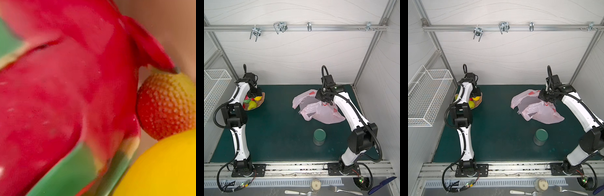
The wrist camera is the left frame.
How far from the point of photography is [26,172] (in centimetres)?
10.5

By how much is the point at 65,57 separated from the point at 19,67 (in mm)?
14

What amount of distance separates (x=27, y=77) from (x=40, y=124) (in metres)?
0.015

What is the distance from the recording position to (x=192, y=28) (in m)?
0.144

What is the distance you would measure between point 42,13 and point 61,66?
0.018 meters

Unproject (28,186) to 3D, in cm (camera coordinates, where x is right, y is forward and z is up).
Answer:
(-2.2, 10.7, -2.8)

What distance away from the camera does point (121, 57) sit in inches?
4.70

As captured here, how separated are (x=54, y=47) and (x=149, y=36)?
0.040 metres

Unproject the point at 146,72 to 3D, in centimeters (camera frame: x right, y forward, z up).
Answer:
(2.5, 14.4, 1.3)

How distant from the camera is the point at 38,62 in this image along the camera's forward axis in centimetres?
10.4

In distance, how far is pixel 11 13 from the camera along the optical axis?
10.4cm

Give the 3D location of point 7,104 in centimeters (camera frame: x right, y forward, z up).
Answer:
(-2.7, 10.2, -0.2)

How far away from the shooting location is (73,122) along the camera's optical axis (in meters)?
0.106

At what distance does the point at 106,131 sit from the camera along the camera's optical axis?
0.376 ft

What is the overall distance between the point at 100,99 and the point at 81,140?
1.6 cm

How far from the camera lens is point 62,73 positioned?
4.15 inches

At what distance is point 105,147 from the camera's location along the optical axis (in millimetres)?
114
